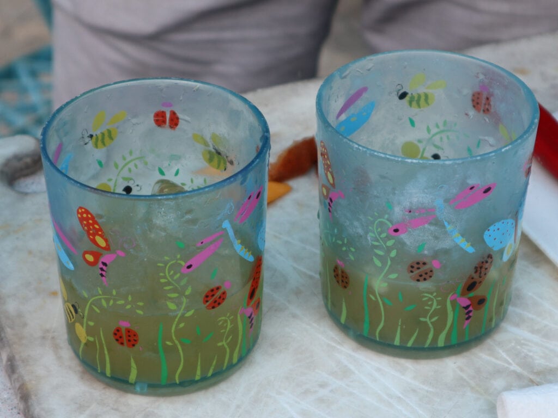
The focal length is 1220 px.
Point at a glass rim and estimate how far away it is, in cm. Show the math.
Position in the image: (166, 195)
Endpoints: (39, 140), (268, 139)
Apparent span = √((268 − 39)² + (140 − 139)²) = 229 px
Real span ≈ 8.2 cm
Depth = focal length × real span / apparent span = 1220 × 8.2 / 229 = 43.7 cm
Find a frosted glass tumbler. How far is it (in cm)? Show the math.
Position in the image: (159, 230)
Endpoints: (155, 78), (165, 393)
Apparent span = √((165 − 155)² + (393 − 78)²) = 315 px
Real span ≈ 11.6 cm
Depth = focal length × real span / apparent span = 1220 × 11.6 / 315 = 44.9 cm
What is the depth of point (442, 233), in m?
0.45
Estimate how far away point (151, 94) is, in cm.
47.5
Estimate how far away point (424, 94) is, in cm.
50.3
